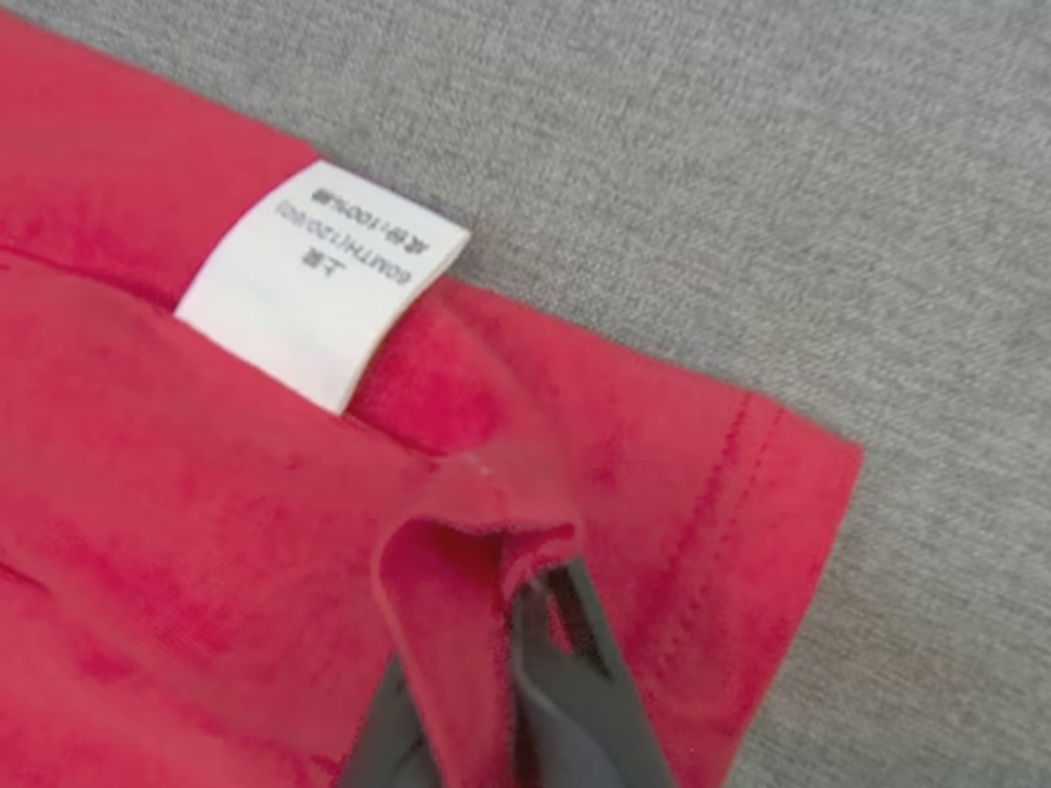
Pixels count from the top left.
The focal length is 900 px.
What's the white care label's width? Use mm. A rough figure will do.
27
